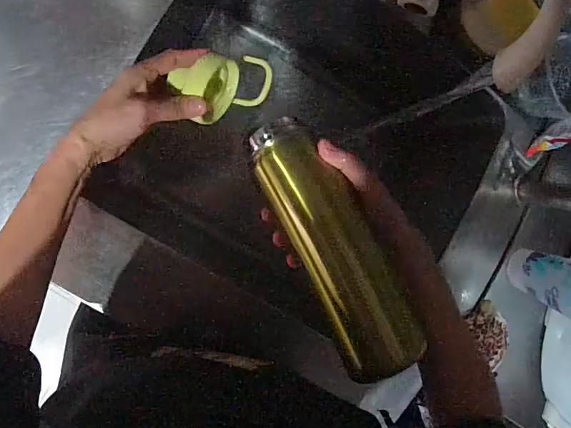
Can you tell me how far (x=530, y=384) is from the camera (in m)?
0.654

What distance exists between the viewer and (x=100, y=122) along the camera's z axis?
0.332 m

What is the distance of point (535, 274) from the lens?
0.536 metres

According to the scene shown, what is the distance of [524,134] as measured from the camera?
577 mm

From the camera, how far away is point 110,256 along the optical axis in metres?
0.483

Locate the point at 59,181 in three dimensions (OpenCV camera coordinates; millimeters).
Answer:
(-181, -30, 323)

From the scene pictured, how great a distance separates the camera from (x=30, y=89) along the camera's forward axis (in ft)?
1.394

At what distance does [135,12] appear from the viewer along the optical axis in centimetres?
45.4

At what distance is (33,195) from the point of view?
12.35 inches

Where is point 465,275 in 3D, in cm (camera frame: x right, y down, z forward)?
(26.6, 8.0, 59.6)

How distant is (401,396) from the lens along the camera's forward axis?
57.6 centimetres

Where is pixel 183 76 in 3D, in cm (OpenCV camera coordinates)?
(-8.6, -12.5, 37.5)
